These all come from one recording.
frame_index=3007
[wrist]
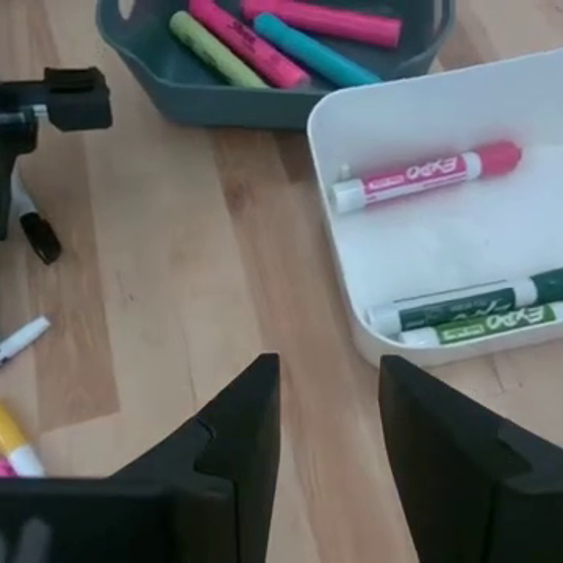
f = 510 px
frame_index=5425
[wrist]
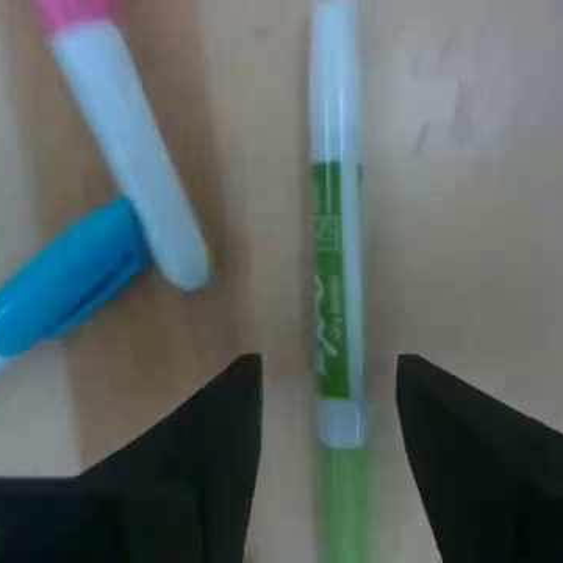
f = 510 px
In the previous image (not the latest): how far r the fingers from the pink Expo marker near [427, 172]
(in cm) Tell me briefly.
23.0 cm, roughly.
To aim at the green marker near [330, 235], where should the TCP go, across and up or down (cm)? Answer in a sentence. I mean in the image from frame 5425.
The offset is 0.1 cm to the left and 2.8 cm up.
